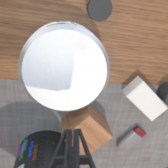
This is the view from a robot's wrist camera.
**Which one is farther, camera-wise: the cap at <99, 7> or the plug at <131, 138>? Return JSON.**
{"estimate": "plug"}

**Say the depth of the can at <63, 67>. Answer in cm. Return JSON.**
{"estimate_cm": 16.7}

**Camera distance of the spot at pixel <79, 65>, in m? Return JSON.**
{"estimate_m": 0.168}

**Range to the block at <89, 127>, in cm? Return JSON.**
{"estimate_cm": 18.9}

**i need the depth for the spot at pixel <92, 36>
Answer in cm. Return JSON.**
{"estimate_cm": 16.2}

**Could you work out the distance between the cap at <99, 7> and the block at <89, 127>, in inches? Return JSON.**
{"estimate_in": 4.5}

